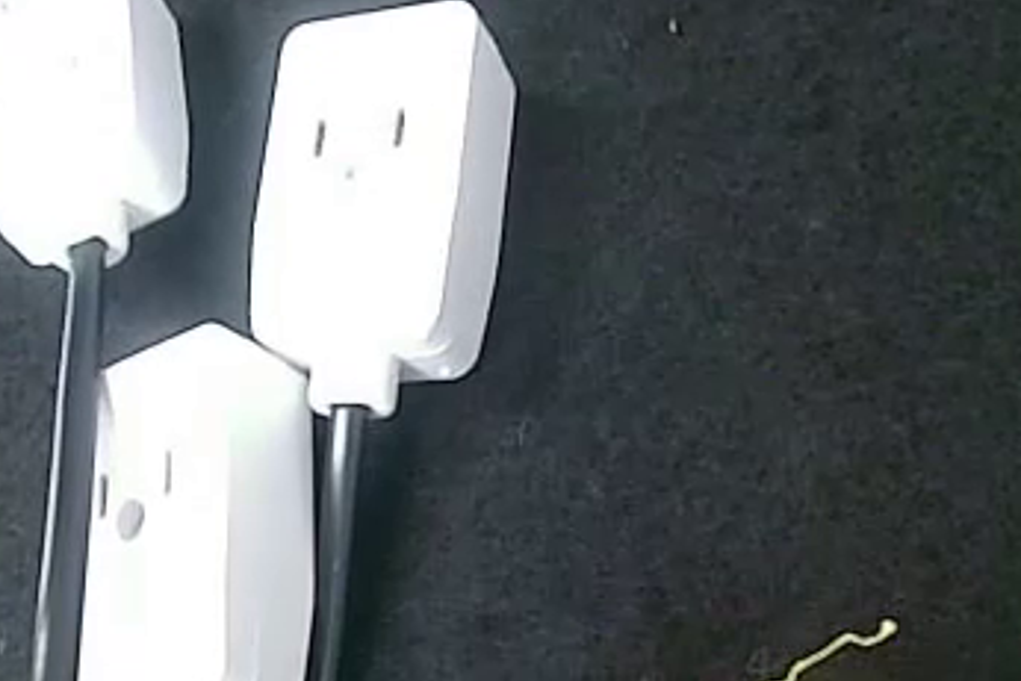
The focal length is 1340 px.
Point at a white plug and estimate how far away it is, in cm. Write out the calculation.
Location: (393, 101)
Edges: (359, 406), (400, 10)
Size in the image = √((400 − 359)² + (406 − 10)²) = 398 px
True size ≈ 5.4 cm
Depth = focal length × true size ÷ size in the image = 1340 × 5.4 ÷ 398 = 18.2 cm
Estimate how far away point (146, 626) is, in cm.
16.0
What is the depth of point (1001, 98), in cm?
17.1
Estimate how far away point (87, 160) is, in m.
0.19
